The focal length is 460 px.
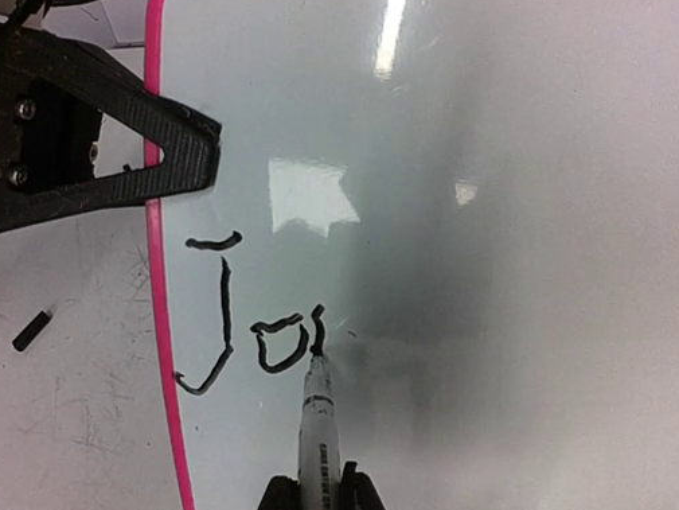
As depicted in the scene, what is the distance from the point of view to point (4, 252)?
0.414 meters

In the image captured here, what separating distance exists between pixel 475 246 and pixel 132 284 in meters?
0.327

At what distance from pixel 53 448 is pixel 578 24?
39.9cm

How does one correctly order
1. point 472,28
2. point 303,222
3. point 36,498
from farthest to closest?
point 36,498 → point 303,222 → point 472,28

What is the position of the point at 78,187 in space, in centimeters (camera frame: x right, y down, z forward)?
(-8.0, -2.1, 12.6)

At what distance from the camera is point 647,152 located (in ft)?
0.383

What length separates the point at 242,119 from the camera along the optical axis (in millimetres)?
132

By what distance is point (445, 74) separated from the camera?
0.396ft

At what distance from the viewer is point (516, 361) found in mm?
140

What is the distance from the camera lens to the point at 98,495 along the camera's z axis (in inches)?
10.47

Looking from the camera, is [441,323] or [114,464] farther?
[114,464]

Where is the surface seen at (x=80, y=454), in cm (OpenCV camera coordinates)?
(-19.1, 14.8, 28.4)

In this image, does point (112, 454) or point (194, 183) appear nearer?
point (194, 183)

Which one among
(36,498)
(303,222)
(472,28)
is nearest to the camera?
(472,28)

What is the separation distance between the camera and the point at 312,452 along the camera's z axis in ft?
0.328

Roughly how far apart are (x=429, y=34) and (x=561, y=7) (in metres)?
0.040

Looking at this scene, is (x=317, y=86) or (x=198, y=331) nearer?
(x=317, y=86)

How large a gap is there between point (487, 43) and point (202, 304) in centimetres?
12.0

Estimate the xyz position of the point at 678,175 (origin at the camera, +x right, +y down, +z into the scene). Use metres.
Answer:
(0.105, -0.025, 0.116)

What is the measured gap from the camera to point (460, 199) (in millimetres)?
130

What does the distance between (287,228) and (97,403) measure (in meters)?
0.269

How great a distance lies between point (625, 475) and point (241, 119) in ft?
0.626

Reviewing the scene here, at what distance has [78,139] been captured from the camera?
14.6 centimetres
